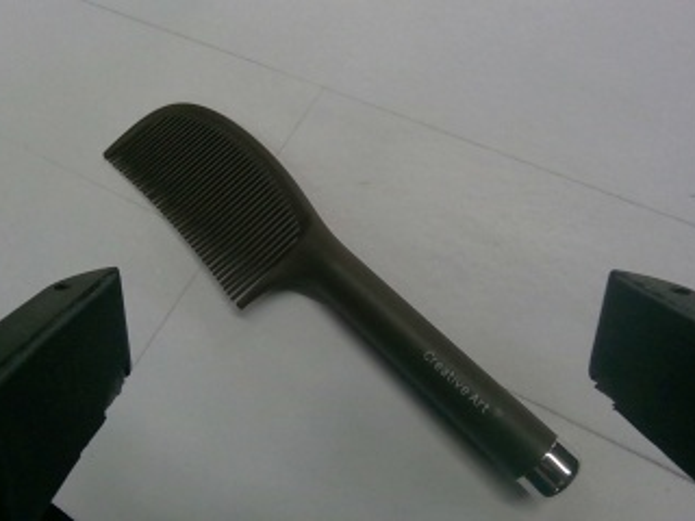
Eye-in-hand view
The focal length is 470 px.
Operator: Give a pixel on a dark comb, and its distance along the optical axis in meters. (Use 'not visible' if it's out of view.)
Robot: (x=309, y=261), 0.180 m
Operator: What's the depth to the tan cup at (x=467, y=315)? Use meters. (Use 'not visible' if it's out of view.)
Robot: not visible
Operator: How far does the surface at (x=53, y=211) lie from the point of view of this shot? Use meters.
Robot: 0.200 m
